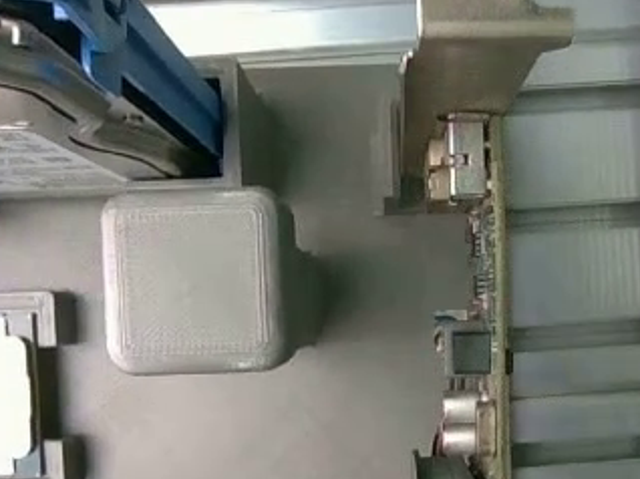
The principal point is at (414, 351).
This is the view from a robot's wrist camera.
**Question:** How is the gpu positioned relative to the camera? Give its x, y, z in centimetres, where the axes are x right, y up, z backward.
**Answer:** (1.0, -0.3, -15.7)

